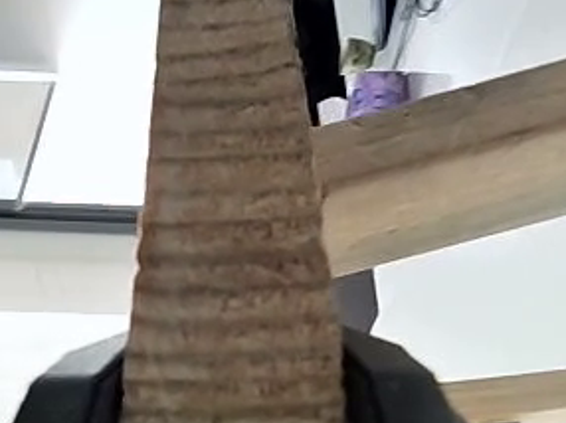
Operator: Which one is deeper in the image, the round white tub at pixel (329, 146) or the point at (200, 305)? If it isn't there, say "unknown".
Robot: unknown
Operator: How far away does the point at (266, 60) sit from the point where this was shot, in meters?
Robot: 0.117m
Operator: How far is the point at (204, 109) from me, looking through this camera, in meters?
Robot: 0.107m
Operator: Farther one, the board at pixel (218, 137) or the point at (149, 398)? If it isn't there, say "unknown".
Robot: The board at pixel (218, 137)
